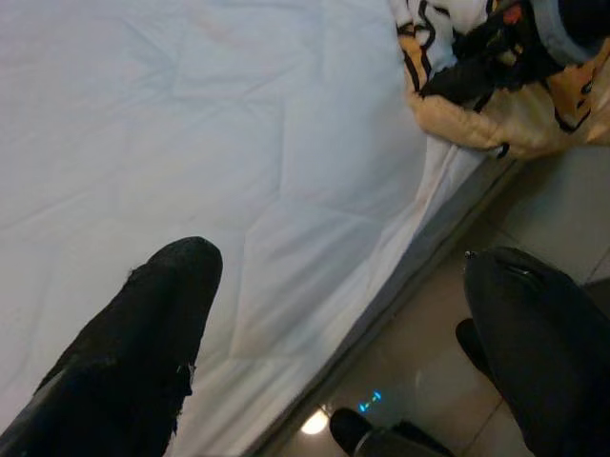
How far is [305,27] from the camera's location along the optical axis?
32.0 cm

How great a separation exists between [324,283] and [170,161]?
0.464ft

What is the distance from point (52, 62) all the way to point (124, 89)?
0.08 meters

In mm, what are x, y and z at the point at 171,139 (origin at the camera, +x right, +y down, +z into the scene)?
(-102, -69, 288)

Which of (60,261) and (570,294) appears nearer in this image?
(570,294)

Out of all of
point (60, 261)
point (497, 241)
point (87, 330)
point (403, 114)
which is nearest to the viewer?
point (87, 330)

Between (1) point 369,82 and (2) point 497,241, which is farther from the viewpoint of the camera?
(2) point 497,241

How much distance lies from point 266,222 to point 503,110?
207 mm

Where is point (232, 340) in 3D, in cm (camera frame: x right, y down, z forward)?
(-5.0, 7.1, 25.4)

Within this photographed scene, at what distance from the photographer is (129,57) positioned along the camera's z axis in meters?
0.33

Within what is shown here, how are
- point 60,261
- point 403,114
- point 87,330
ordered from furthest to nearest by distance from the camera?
point 403,114
point 60,261
point 87,330

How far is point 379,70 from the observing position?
298mm

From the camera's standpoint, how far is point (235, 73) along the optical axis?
1.009 ft

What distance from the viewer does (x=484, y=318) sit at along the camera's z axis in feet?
0.29

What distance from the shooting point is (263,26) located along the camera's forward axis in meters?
0.33

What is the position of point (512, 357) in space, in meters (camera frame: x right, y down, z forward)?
(0.041, 0.025, 0.078)

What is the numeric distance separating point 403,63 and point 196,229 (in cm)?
20.0

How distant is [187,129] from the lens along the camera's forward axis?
29.0 cm

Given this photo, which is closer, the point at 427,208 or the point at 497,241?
the point at 427,208

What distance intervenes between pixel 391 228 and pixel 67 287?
227mm

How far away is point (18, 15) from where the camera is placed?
36.0cm

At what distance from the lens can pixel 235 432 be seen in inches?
10.05

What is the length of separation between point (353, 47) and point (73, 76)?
232mm
